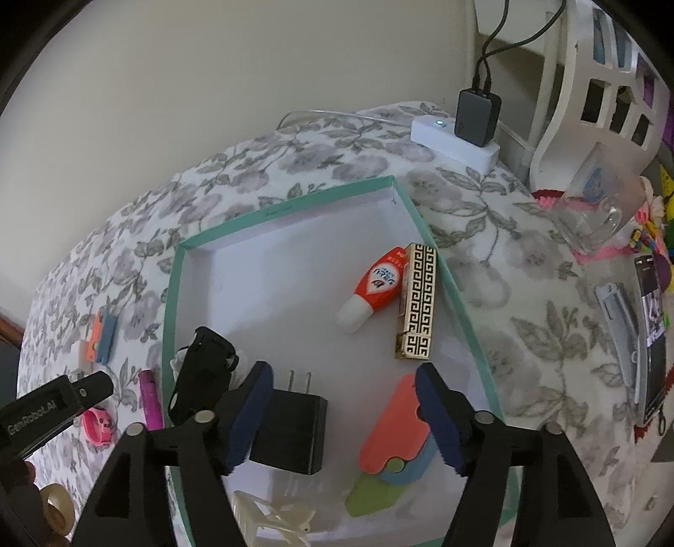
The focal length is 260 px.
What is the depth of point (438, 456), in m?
0.142
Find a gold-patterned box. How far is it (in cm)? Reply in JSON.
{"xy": [417, 291], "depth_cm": 17.0}
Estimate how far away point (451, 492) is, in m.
0.128
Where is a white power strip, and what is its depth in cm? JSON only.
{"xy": [434, 131], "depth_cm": 26.6}
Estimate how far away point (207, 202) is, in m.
0.304
